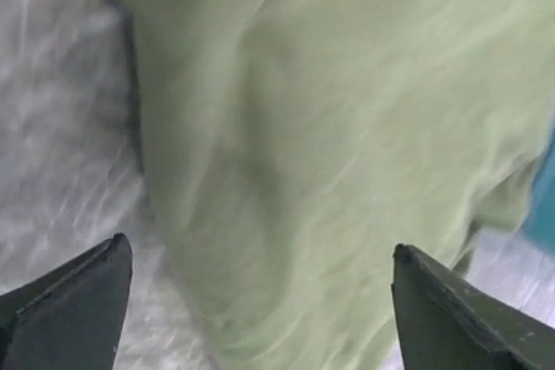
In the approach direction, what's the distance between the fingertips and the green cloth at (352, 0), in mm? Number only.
86
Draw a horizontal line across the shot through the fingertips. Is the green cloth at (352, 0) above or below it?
above
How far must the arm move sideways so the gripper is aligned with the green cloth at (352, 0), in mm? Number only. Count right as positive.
28
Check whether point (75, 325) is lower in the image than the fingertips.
yes
